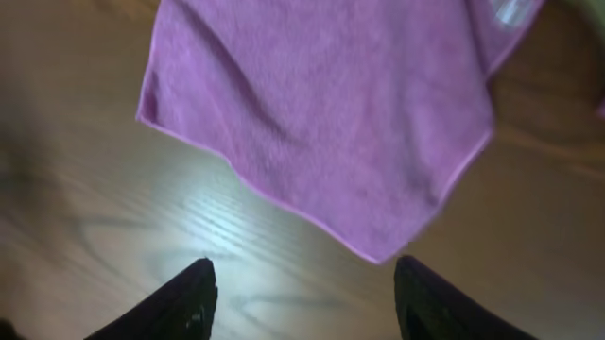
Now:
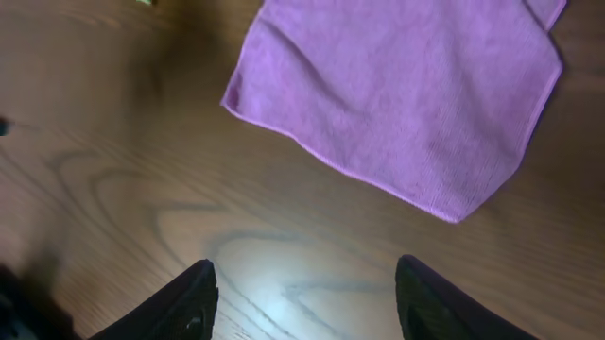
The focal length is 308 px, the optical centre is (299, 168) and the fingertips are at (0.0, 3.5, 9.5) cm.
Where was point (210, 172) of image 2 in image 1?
[135, 187]
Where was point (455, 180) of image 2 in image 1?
[384, 231]
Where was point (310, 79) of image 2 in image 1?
[241, 99]
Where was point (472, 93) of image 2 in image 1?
[410, 139]
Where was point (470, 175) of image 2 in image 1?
[398, 225]
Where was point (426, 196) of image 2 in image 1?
[357, 241]
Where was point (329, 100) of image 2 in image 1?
[264, 129]
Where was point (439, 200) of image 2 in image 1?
[367, 247]
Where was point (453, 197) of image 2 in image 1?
[379, 246]
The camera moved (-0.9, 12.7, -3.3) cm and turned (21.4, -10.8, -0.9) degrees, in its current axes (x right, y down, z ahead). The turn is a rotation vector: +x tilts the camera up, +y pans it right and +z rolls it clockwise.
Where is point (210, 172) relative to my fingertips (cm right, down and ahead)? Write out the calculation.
Same point in image 1: (135, 187)
Lens distortion: small
Corrected for the turn = (135, 187) rotated by (-21.4, 10.8, 0.9) degrees = (191, 302)
Parallax in y = 302 - 172 = 130 px
Pixels from centre = 302 - 168 = 134 px
Depth = (focal length * move down - pixels from centre * move ahead) / parallax = (308 * 12.7 - 134 * (-3.3)) / 130 = (3911.6 - (-442.2)) / 130 = 4353.8 / 130 = 33.5 cm
Right of the camera = (x - centre x) * depth / focal length = (210 - 299) * 33.5 / 308 = -9.7 cm
Down from the camera = (y - centre y) * depth / focal length = (172 - 168) * 33.5 / 308 = 0.4 cm
From the fingertips = (right, down, depth) - fingertips = (-9.7, 0.4, 33.5) - (0.0, 3.5, 9.5) = (-9.7, -3.1, 24.0) cm
If I closed now, would that point be between the fingertips? no
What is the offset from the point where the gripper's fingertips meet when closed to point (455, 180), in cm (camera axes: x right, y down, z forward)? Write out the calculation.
Same point in image 1: (384, 231)
Lens distortion: small
Corrected for the turn = (384, 231) rotated by (-21.4, 10.8, 0.9) degrees = (471, 383)
Parallax in y = 383 - 180 = 203 px
Pixels from centre = 383 - 168 = 215 px
Depth = (focal length * move down - pixels from centre * move ahead) / parallax = (308 * 12.7 - 215 * (-3.3)) / 203 = (3911.6 - (-709.5)) / 203 = 4621.1 / 203 = 22.8 cm
Right of the camera = (x - centre x) * depth / focal length = (455 - 299) * 22.8 / 308 = 11.5 cm
Down from the camera = (y - centre y) * depth / focal length = (180 - 168) * 22.8 / 308 = 0.9 cm
From the fingertips = (right, down, depth) - fingertips = (11.5, 0.9, 22.8) - (0.0, 3.5, 9.5) = (11.5, -2.6, 13.3) cm
If I closed now, would that point be between the fingertips? no
